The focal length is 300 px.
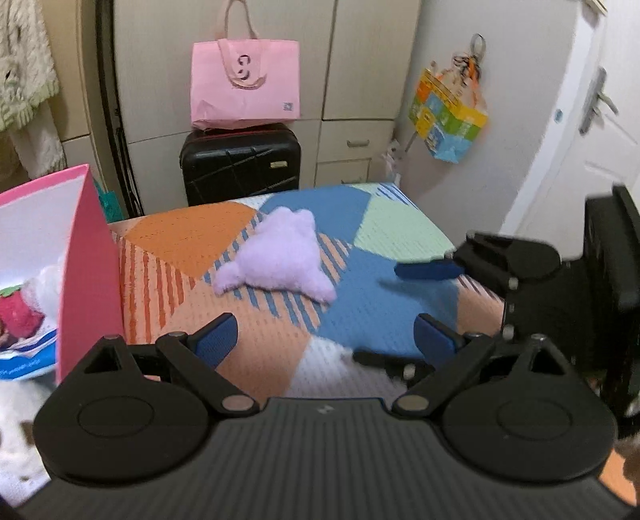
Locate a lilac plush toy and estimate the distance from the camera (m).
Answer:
[281,256], 0.246 m

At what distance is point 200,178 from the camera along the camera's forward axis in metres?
0.77

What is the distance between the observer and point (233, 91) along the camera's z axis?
28.21 inches

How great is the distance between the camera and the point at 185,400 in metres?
0.06

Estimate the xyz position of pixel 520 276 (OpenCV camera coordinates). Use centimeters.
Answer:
(12.9, 1.9, 16.4)

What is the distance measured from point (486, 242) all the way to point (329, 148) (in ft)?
3.27

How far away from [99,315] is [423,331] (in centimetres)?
19.6

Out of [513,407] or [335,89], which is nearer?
[513,407]

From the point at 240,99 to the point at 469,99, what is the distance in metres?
0.65

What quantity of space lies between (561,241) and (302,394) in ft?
3.93

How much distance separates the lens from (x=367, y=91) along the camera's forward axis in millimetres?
1003

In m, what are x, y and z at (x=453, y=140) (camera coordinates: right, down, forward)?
(0.374, -0.307, 0.767)

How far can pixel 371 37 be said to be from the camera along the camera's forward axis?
2.783ft

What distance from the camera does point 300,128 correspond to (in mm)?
1010

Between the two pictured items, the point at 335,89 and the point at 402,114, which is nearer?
the point at 335,89

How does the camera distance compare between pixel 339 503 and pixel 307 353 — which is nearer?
pixel 339 503

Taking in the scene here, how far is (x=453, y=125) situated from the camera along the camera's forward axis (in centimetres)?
72.7

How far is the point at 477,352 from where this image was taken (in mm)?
80
